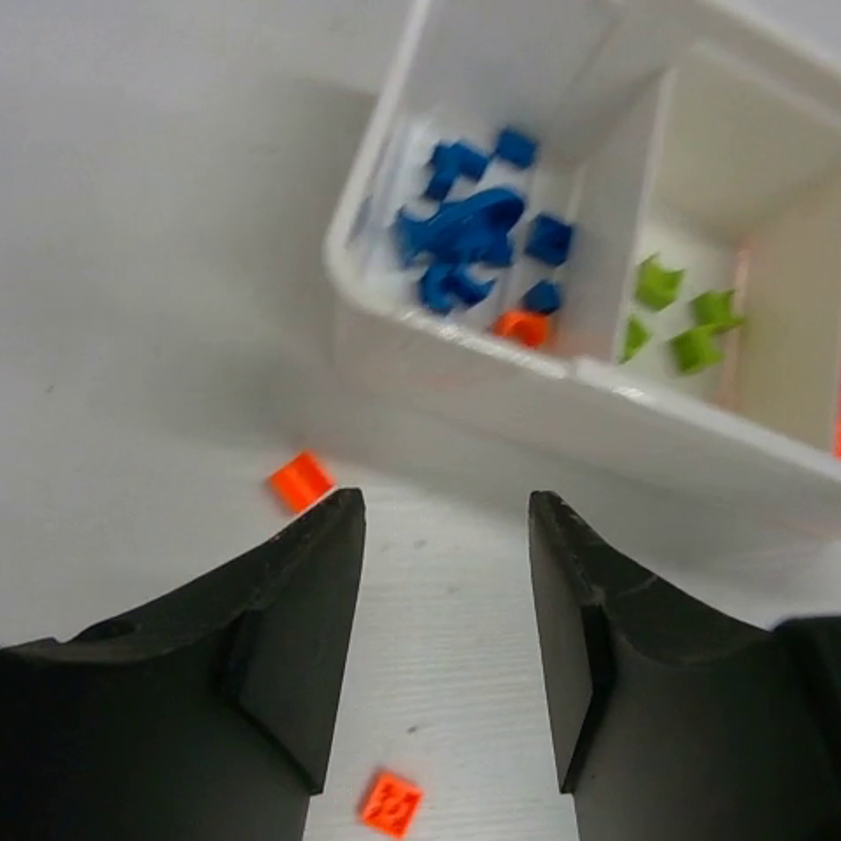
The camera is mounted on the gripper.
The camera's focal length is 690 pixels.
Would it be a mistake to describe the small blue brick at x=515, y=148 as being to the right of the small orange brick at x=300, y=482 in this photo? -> no
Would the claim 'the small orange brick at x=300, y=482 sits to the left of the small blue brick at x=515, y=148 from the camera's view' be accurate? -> yes
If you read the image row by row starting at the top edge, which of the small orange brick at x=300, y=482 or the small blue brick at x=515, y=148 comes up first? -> the small blue brick
